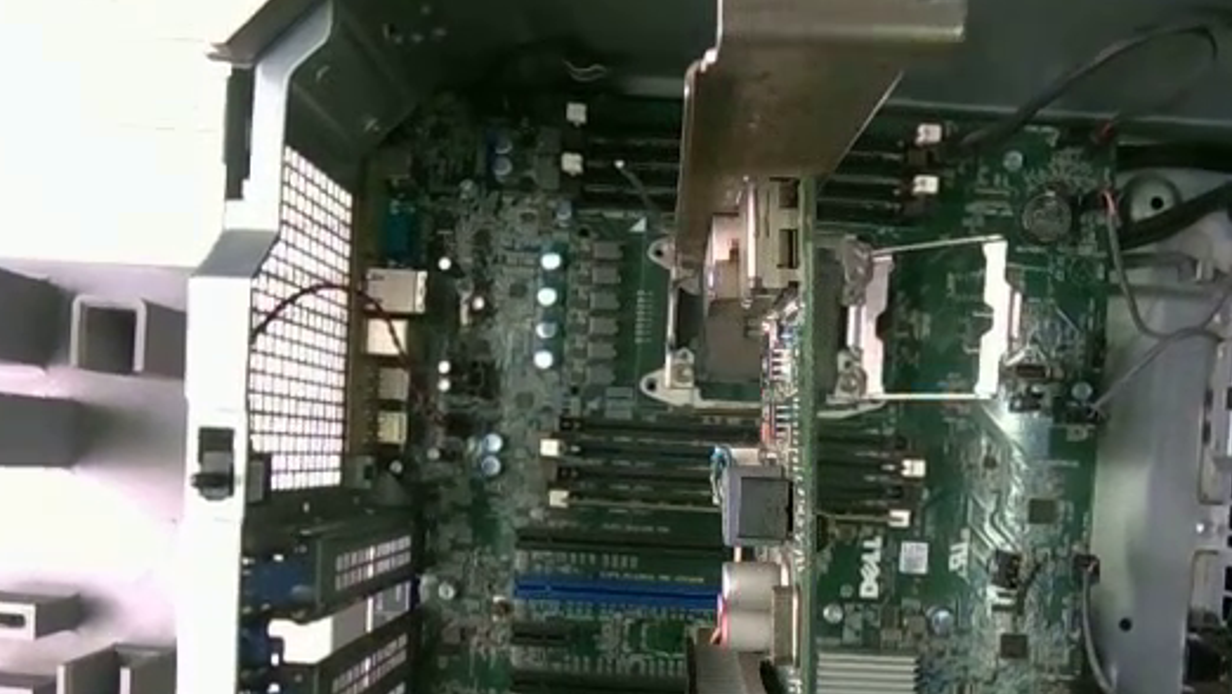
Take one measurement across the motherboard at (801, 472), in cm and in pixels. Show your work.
True span ≈ 29.5 cm
Edge pixels: (395, 460), (1091, 482)
Span in the image = √((1091 - 395)² + (482 - 460)²) = 696 px
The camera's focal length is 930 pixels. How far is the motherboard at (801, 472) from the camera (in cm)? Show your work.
Depth = focal length × true span / span in the image = 930 × 29.5 / 696 = 39.4 cm
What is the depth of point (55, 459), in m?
0.401
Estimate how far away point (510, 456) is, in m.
0.394
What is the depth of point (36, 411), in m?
0.386
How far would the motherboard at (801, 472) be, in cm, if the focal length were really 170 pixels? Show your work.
Depth = focal length × true span / span in the image = 170 × 29.5 / 696 = 7.2 cm
